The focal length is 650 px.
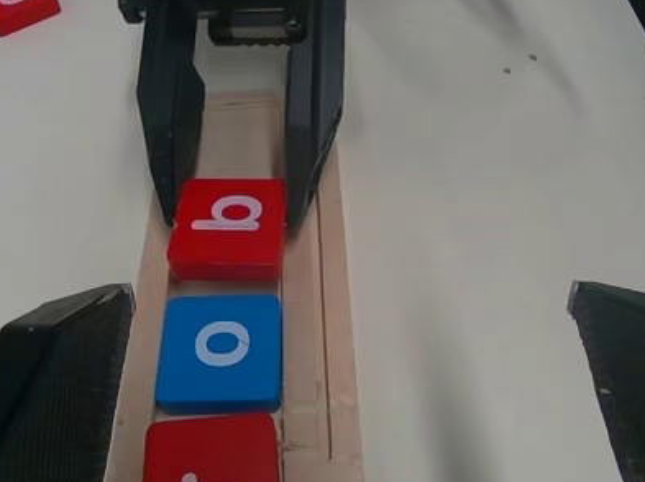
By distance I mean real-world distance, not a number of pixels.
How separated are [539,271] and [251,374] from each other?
9.0 cm

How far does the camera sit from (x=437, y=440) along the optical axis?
15.8cm

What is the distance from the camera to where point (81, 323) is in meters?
0.081

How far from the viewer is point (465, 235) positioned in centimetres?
19.5

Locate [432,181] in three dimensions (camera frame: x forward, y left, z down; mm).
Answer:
(207, -35, -19)

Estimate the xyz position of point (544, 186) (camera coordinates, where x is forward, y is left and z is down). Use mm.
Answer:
(207, -70, -17)

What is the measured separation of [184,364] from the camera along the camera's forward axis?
0.502ft

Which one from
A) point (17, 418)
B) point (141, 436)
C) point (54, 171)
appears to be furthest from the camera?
point (54, 171)

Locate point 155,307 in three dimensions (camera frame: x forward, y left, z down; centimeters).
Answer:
(17.4, 4.5, 1.8)

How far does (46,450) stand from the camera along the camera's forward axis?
0.230 ft

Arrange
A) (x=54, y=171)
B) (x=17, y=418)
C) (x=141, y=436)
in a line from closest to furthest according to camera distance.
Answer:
(x=17, y=418)
(x=141, y=436)
(x=54, y=171)

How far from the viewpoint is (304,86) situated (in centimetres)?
18.5

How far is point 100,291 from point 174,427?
0.059 meters

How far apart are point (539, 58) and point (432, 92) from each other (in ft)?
0.148

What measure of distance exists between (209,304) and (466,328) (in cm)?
6.9

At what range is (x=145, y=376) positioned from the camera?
0.161 m

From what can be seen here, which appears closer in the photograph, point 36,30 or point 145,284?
point 145,284

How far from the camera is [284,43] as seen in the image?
216 millimetres

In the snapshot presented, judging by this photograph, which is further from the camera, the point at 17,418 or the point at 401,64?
the point at 401,64

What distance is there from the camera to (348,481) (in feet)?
0.491

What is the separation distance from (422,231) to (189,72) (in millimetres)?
87

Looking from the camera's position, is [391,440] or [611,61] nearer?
[391,440]

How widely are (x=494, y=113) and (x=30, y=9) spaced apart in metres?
0.184
